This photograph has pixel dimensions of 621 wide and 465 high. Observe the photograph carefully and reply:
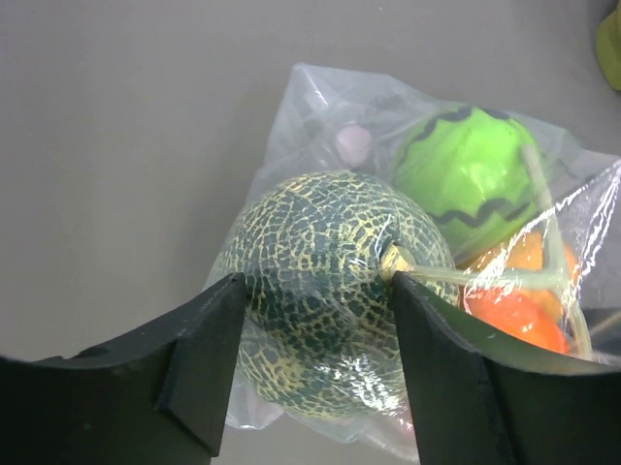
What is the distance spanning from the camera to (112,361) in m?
0.06

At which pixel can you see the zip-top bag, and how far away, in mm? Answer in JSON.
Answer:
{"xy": [310, 97], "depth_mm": 277}

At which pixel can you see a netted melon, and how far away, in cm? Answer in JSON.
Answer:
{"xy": [320, 228], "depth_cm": 14.3}

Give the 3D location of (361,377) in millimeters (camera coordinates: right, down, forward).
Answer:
(17, 54, 140)

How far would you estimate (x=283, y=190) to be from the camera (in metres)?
0.16

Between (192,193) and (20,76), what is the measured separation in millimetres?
134

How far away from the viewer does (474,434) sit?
72 mm

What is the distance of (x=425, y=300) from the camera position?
0.11 meters

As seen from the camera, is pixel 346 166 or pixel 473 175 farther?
pixel 346 166

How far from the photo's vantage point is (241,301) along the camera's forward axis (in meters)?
0.14

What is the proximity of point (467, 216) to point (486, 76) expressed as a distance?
0.562 ft

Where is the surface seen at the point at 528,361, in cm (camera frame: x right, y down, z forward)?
(3.9, 2.3, 6.8)

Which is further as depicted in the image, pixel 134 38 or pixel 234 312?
pixel 134 38

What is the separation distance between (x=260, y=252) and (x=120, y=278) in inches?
5.37

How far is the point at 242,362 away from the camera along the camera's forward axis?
0.15m

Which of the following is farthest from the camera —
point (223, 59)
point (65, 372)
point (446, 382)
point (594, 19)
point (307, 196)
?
point (594, 19)

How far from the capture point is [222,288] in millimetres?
126

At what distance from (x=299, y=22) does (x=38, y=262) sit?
244mm

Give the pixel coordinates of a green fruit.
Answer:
(466, 174)

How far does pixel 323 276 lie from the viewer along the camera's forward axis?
0.445 feet

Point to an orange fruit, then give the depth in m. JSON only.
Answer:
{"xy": [519, 315], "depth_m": 0.184}
